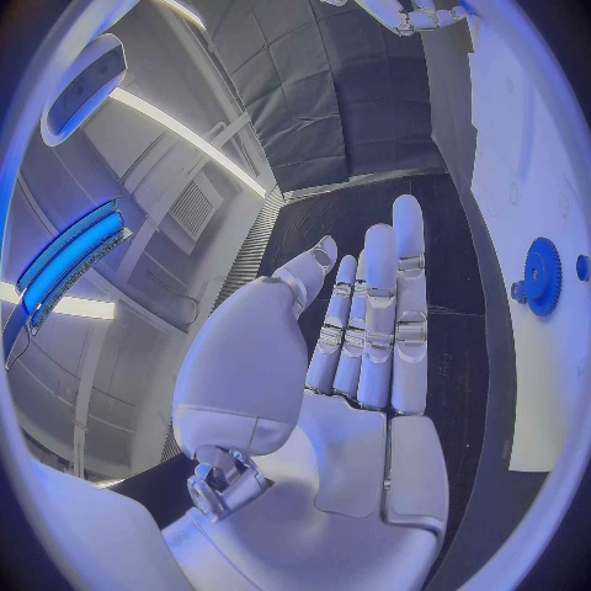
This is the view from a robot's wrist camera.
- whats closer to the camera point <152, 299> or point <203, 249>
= point <152, 299>
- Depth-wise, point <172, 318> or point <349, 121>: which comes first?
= point <349, 121>
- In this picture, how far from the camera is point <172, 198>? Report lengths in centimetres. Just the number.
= 118.2
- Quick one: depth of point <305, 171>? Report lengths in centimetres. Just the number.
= 119.0
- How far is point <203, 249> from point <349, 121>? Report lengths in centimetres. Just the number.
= 155.4
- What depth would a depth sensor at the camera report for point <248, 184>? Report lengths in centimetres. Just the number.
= 154.7
